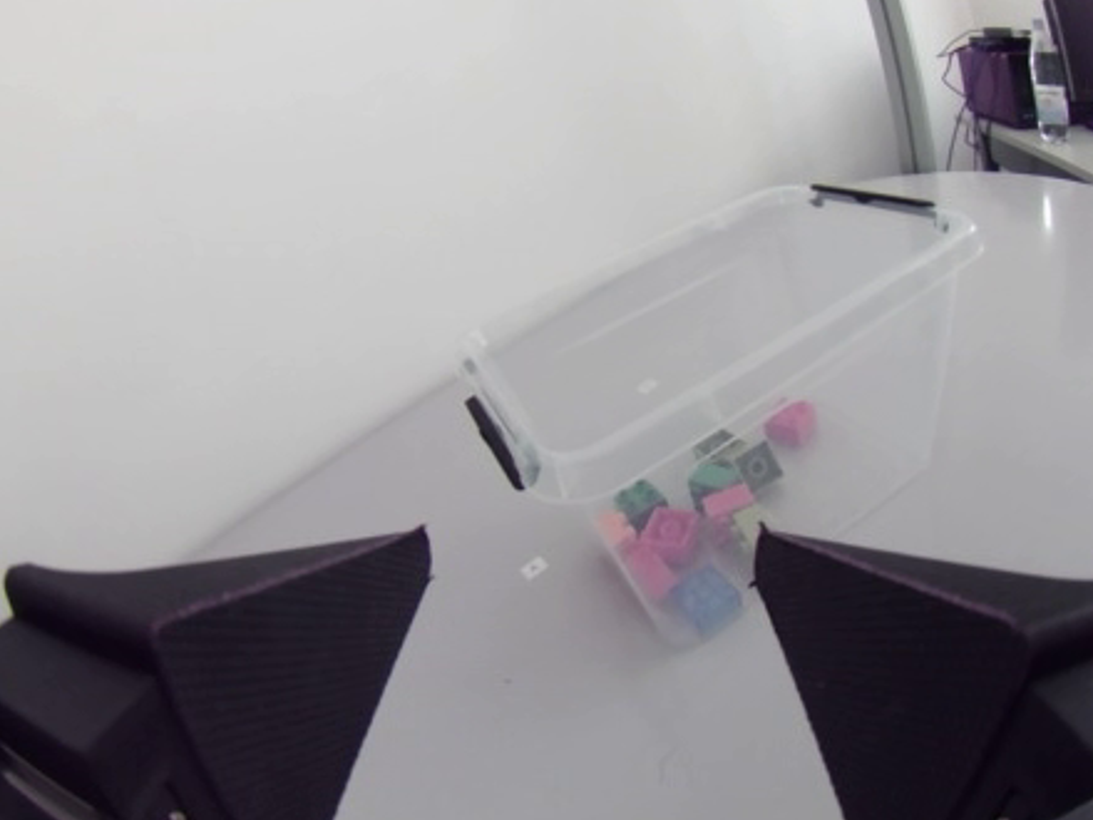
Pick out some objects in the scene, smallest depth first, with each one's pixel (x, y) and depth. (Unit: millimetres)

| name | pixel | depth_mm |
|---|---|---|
| clear plastic storage box | [776, 359] | 215 |
| green toy block | [719, 446] | 235 |
| pink toy block | [612, 525] | 239 |
| green toy block | [637, 500] | 240 |
| green toy block | [714, 475] | 253 |
| pink toy block | [671, 533] | 258 |
| pink toy block | [644, 565] | 262 |
| pink toy block | [719, 505] | 265 |
| green toy block | [758, 465] | 270 |
| pink toy block | [796, 423] | 283 |
| blue toy block | [706, 597] | 300 |

